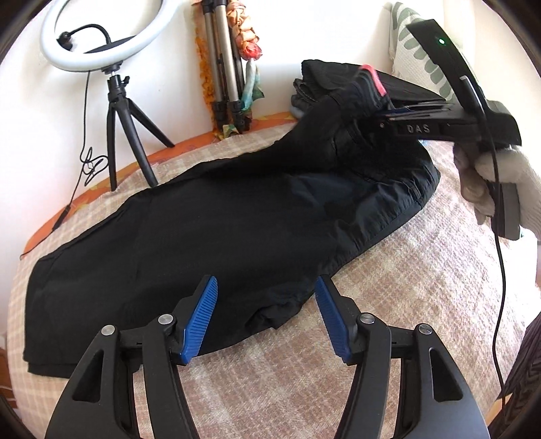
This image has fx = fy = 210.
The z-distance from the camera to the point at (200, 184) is 247 mm.
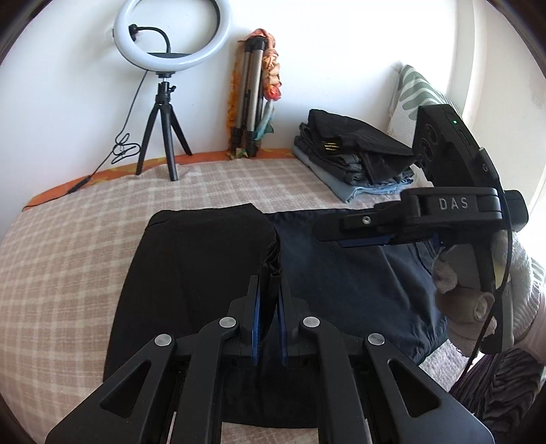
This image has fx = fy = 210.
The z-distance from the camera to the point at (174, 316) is 162 mm.
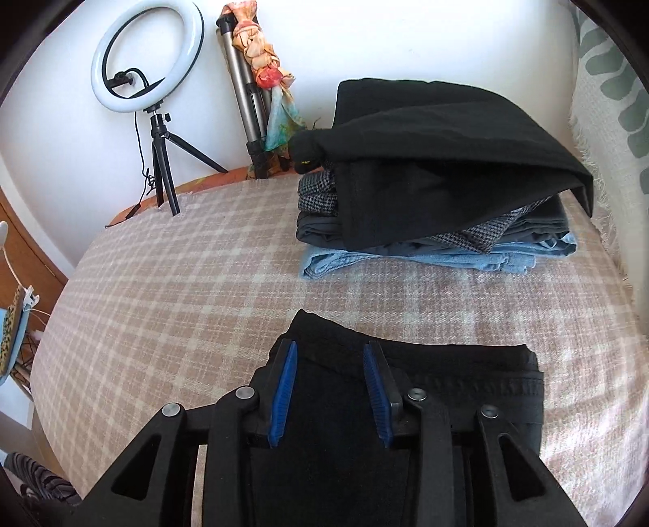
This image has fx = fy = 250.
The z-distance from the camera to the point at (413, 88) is 221 mm.
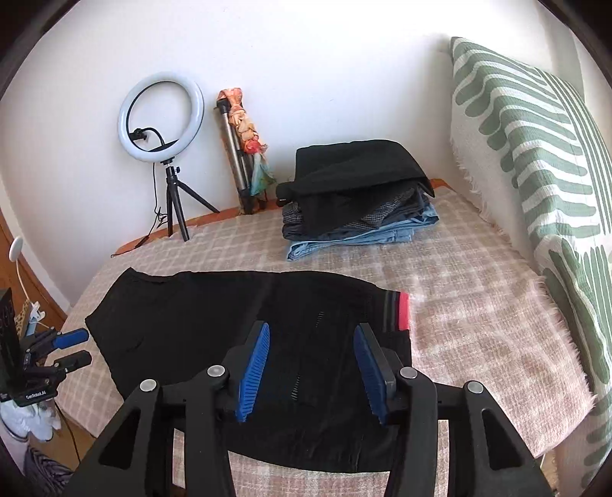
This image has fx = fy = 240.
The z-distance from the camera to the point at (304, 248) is 390 mm.
